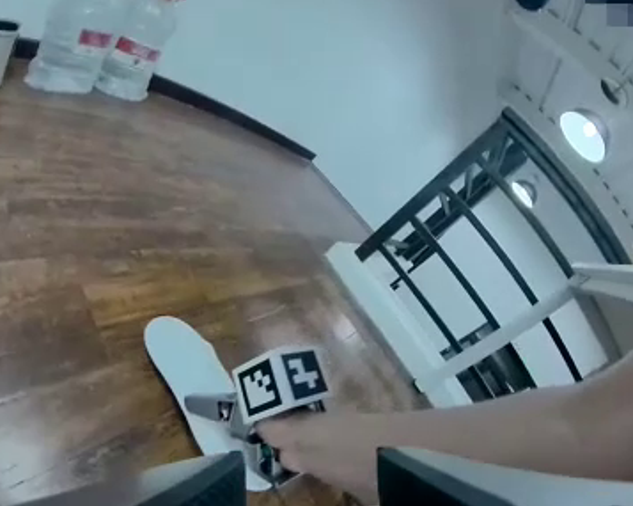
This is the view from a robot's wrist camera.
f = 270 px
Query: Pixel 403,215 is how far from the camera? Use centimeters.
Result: 113.7 cm
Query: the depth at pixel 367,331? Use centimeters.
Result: 102.8 cm
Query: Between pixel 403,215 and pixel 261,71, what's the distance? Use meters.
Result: 1.408 m
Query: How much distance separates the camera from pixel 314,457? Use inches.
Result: 8.6 in
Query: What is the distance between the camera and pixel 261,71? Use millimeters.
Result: 1704 mm
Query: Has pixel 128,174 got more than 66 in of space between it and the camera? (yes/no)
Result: no
